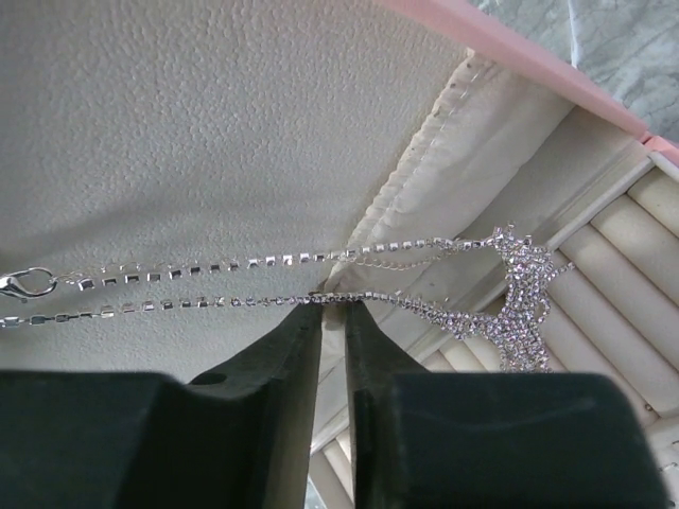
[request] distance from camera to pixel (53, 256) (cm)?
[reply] About 8.7 cm.
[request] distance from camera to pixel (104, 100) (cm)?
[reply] About 6.6 cm.
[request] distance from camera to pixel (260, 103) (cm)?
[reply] About 7.9 cm.
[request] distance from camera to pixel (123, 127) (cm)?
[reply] About 7.2 cm.
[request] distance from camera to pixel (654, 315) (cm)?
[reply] About 12.3 cm.
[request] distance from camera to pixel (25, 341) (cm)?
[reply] About 10.3 cm.
